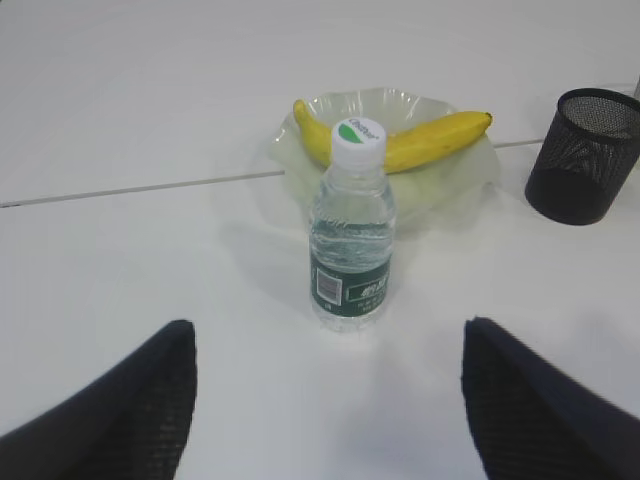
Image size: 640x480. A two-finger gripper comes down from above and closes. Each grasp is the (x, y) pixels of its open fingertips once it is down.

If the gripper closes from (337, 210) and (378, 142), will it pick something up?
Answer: Yes

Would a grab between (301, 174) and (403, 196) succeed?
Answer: Yes

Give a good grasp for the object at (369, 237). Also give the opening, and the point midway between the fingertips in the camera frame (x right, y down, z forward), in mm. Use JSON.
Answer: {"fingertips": [[303, 163], [402, 195]], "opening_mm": 66, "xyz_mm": [19, -27, 298]}

